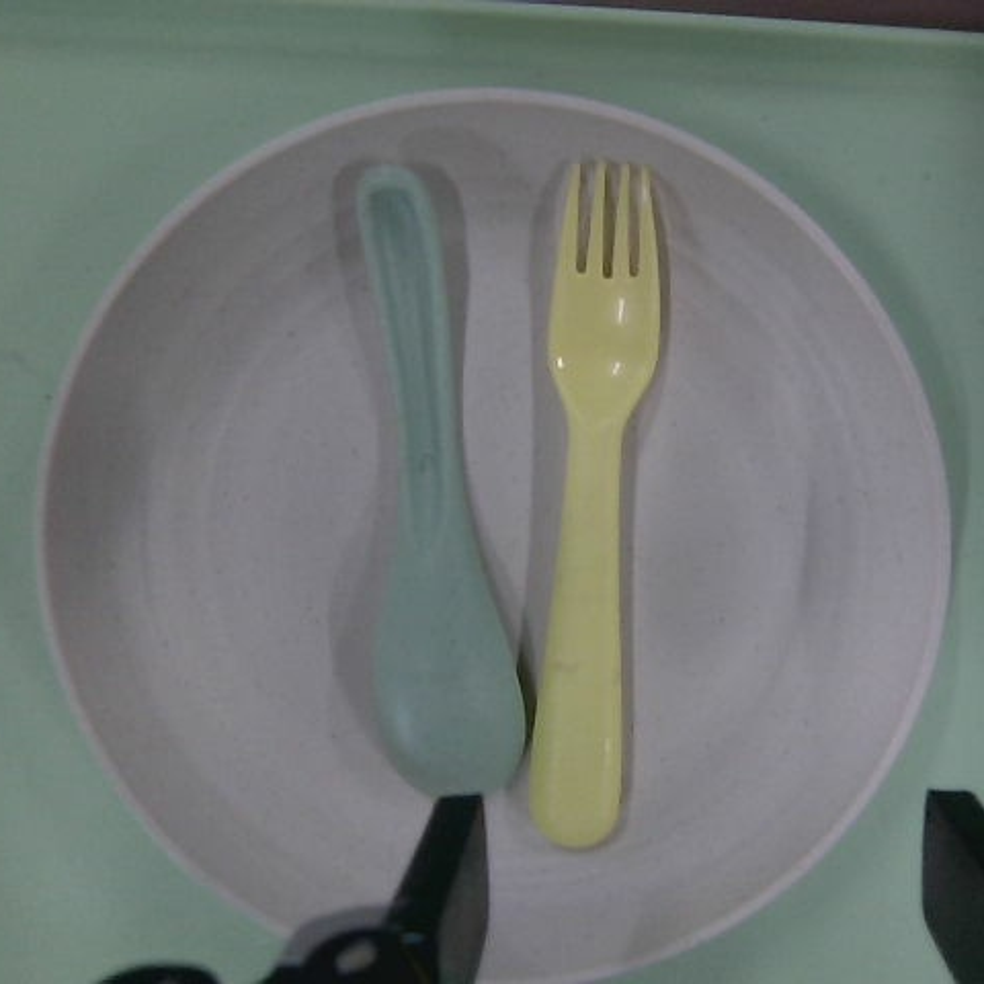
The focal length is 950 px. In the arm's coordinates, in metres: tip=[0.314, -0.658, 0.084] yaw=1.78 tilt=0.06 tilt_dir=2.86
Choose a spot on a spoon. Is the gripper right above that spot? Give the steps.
Spoon: pixel (447, 687)
Where the gripper would land: (674, 711)
Gap right in the image ≈ -0.054 m
Gap up in the image ≈ 0.008 m
Image right, in the arm's axes = (cos(yaw), sin(yaw)) = (cos(1.78), sin(1.78)) = (-0.208, 0.978)
Image up, in the arm's axes = (-sin(yaw), cos(yaw)) = (-0.978, -0.208)
Move = gap right · image right + gap up · image up = -0.054 · (-0.208, 0.978) + 0.008 · (-0.978, -0.208) = (0.003, -0.054) m
New position = tip + move = (0.314, -0.658) + (0.003, -0.054) = (0.317, -0.712) m
Length of the move = √(0.003² + (-0.054)²) = 0.054 m
Lined up (within 0.02 m)? 0.054 ≥ 0.02, so no
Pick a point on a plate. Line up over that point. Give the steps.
Plate: pixel (220, 480)
Where the gripper would land: (674, 711)
Gap right in the image ≈ -0.107 m
Gap up in the image ≈ 0.060 m
Image right, in the arm's axes = (cos(yaw), sin(yaw)) = (cos(1.78), sin(1.78)) = (-0.208, 0.978)
Image up, in the arm's axes = (-sin(yaw), cos(yaw)) = (-0.978, -0.208)
Move = gap right · image right + gap up · image up = -0.107 · (-0.208, 0.978) + 0.060 · (-0.978, -0.208) = (-0.036, -0.117) m
New position = tip + move = (0.314, -0.658) + (-0.036, -0.117) = (0.278, -0.775) m
Length of the move = √((-0.036)² + (-0.117)²) = 0.122 m
Lined up to begin with (within 0.02 m)? 0.122 ≥ 0.02, so no
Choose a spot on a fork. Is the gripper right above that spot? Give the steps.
Fork: pixel (607, 275)
Where the gripper would land: (674, 711)
Gap right in the image ≈ -0.015 m
Gap up in the image ≈ 0.104 m
Image right, in the arm's axes = (cos(yaw), sin(yaw)) = (cos(1.78), sin(1.78)) = (-0.208, 0.978)
Image up, in the arm's axes = (-sin(yaw), cos(yaw)) = (-0.978, -0.208)
Move = gap right · image right + gap up · image up = -0.015 · (-0.208, 0.978) + 0.104 · (-0.978, -0.208) = (-0.099, -0.036) m
New position = tip + move = (0.314, -0.658) + (-0.099, -0.036) = (0.215, -0.694) m
Length of the move = √((-0.099)² + (-0.036)²) = 0.105 m
Lined up (within 0.02 m)? 0.105 ≥ 0.02, so no
